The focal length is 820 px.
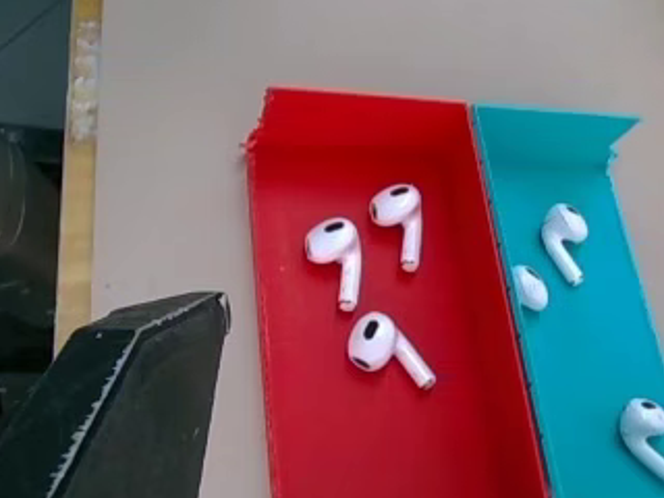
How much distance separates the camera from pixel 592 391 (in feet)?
0.94

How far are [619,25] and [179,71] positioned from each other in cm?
20.8

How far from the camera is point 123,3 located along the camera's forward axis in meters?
0.33

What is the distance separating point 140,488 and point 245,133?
0.24 m

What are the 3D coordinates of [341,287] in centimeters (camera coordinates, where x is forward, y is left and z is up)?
(27.8, -0.4, -1.3)

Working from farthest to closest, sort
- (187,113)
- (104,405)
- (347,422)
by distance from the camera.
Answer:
(187,113)
(347,422)
(104,405)

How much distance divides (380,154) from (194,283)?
8.6 centimetres

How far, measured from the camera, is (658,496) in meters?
0.27

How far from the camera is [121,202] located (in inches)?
11.20

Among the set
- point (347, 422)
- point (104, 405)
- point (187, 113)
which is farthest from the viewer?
point (187, 113)

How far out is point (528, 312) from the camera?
0.969 feet

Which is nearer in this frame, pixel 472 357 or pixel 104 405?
pixel 104 405

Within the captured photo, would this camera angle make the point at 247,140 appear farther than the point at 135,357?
Yes

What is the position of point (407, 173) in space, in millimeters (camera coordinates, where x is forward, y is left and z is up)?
(310, -29, 29)

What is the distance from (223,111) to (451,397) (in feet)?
0.44

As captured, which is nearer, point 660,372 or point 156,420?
point 156,420

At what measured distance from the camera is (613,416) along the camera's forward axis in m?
0.28

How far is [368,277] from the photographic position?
0.29 m

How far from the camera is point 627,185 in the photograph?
1.098 ft

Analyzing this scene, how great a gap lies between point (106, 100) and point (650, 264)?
0.706ft

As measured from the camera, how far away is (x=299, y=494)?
0.805 ft

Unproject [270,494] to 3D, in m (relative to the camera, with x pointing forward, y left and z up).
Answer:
(0.246, 0.018, -0.073)

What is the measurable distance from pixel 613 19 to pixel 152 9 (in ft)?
0.69
